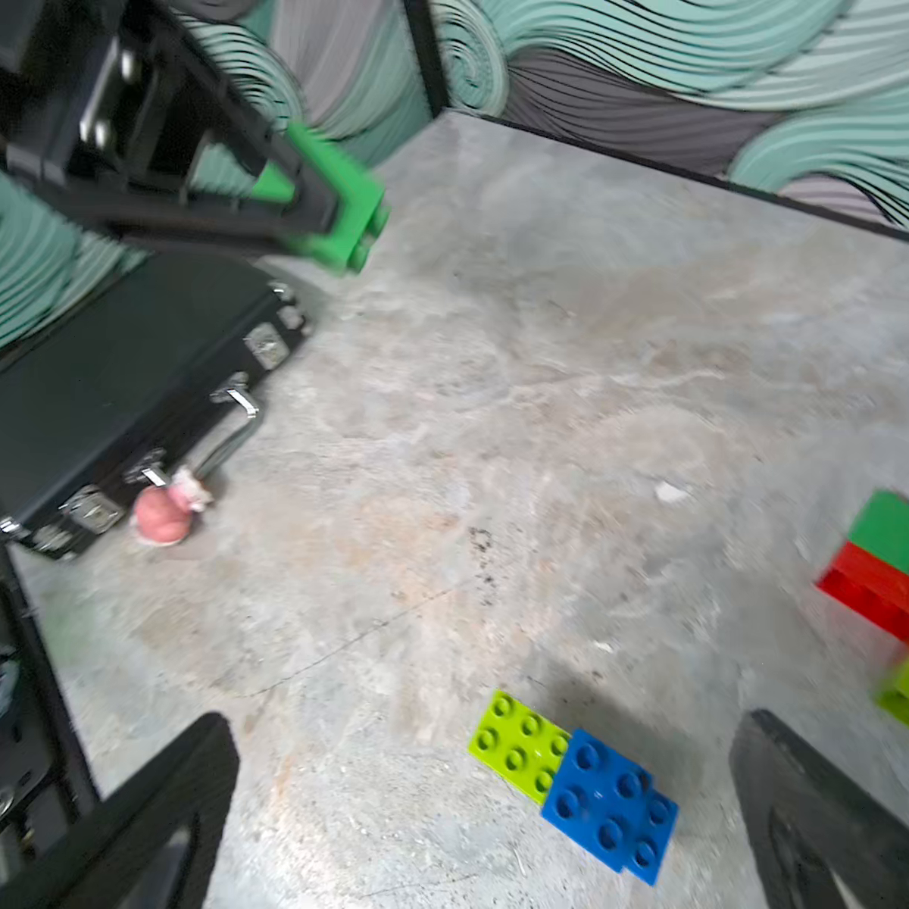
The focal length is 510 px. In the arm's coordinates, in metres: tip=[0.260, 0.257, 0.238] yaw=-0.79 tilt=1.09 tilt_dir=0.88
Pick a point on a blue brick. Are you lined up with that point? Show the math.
Blue brick: at (607, 809)
Going straight down, the gripper lands at: (543, 798)
Error right in the image ≈ 0.026 m
Error up in the image ≈ -0.005 m
Image right, in the arm's axes = (cos(yaw), sin(yaw)) = (cos(-0.79), sin(-0.79)) = (0.704, -0.710)
Image up, in the arm's axes = (-sin(yaw), cos(yaw)) = (0.710, 0.704)
Move = error right · image right + error up · image up = 0.026 · (0.704, -0.710) + (-0.005) · (0.710, 0.704) = (0.015, -0.022) m
Goal = tip + move = (0.260, 0.257) + (0.015, -0.022) = (0.275, 0.235) m
Distance to move = √(0.015² + (-0.022)²) = 0.027 m
Lined up (within 0.02 m)? 0.027 ≥ 0.02, so no
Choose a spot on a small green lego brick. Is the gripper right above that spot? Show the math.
Small green lego brick: at (516, 743)
Going straight down, the gripper lands at: (543, 798)
Error right in the image ≈ -0.012 m
Error up in the image ≈ 0.022 m
Image right, in the arm's axes = (cos(yaw), sin(yaw)) = (cos(-0.79), sin(-0.79)) = (0.704, -0.710)
Image up, in the arm's axes = (-sin(yaw), cos(yaw)) = (0.710, 0.704)
Move = error right · image right + error up · image up = -0.012 · (0.704, -0.710) + 0.022 · (0.710, 0.704) = (0.007, 0.024) m
Goal = tip + move = (0.260, 0.257) + (0.007, 0.024) = (0.267, 0.281) m
Distance to move = √(0.007² + 0.024²) = 0.025 m
Lined up (within 0.02 m)? 0.025 ≥ 0.02, so no
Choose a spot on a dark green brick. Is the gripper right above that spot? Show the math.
Dark green brick: at (890, 528)
Going straight down, the gripper lands at: (543, 798)
Error right in the image ≈ 0.208 m
Error up in the image ≈ 0.126 m
Image right, in the arm's axes = (cos(yaw), sin(yaw)) = (cos(-0.79), sin(-0.79)) = (0.704, -0.710)
Image up, in the arm's axes = (-sin(yaw), cos(yaw)) = (0.710, 0.704)
Move = error right · image right + error up · image up = 0.208 · (0.704, -0.710) + 0.126 · (0.710, 0.704) = (0.236, -0.059) m
Goal = tip + move = (0.260, 0.257) + (0.236, -0.059) = (0.496, 0.198) m
Distance to move = √(0.236² + (-0.059)²) = 0.243 m
Lined up (within 0.02 m)? 0.243 ≥ 0.02, so no
